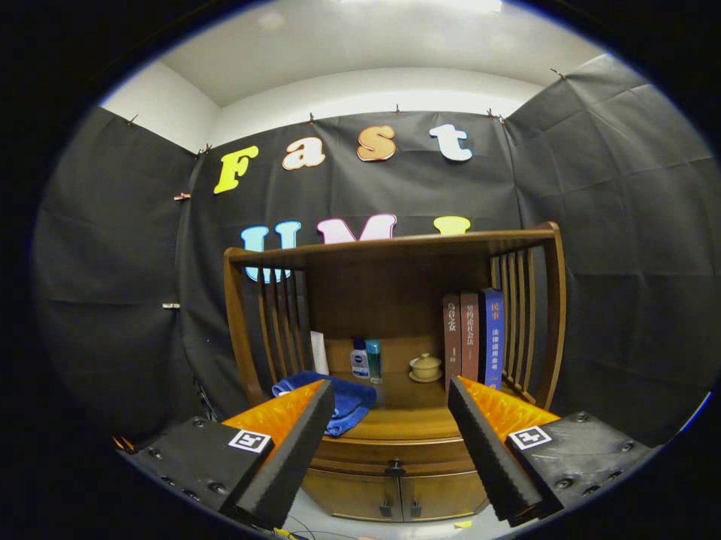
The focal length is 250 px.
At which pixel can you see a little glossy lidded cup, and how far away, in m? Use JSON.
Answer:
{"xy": [425, 367], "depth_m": 0.547}

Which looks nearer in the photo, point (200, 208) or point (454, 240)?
point (454, 240)

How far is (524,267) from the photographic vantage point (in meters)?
0.438

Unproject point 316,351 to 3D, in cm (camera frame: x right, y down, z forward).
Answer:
(-12.4, 24.9, 62.4)

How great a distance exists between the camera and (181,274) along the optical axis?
1082mm

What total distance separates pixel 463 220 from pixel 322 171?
72.7 centimetres

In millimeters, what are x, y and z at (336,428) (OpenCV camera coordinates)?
(-53, 321, 349)

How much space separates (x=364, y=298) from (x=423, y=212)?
22.50 inches

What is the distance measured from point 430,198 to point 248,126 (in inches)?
54.06

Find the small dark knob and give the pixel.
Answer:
[394,468]

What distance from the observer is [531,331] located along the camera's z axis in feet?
1.214

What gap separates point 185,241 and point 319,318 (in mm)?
1018

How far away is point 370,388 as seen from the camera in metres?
0.468

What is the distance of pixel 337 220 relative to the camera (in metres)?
1.068

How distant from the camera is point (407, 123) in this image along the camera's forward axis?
112.0 centimetres

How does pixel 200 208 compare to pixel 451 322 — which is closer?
pixel 451 322

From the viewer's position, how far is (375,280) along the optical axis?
0.692 m

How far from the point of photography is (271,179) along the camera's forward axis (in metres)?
1.154

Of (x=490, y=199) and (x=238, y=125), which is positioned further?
(x=238, y=125)
